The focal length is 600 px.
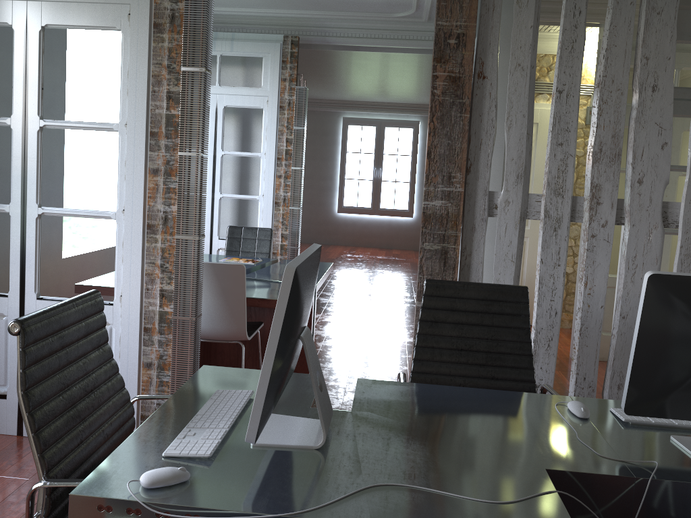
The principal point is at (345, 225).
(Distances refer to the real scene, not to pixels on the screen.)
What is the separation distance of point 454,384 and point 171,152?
168 centimetres

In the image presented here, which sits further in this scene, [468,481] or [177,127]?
[177,127]

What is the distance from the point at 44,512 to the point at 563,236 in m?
2.22

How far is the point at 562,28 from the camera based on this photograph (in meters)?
2.63

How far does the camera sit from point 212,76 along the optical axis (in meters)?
6.33

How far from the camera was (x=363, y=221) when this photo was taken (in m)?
12.5

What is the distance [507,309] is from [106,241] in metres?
1.94

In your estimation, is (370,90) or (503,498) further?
(370,90)

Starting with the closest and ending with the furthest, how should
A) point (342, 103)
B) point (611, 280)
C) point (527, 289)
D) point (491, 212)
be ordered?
point (527, 289), point (491, 212), point (611, 280), point (342, 103)

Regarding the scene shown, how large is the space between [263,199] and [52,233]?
3120 mm

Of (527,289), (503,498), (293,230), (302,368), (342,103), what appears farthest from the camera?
(342,103)

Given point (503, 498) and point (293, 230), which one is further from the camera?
point (293, 230)

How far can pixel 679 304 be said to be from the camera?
156 cm

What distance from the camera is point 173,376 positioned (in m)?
2.92

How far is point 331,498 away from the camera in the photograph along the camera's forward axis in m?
1.27

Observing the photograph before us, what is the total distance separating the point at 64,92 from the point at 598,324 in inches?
109

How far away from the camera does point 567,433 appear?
1.69 m

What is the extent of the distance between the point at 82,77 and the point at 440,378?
2.19m

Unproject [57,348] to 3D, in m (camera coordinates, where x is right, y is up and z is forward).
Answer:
(-0.77, -0.33, 1.60)

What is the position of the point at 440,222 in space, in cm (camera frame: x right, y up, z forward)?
(43, 2, 269)

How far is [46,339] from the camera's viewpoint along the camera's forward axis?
1.55 m

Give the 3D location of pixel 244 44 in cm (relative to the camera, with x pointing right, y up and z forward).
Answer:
(-100, 179, 591)

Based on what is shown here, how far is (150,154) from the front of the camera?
2.87m
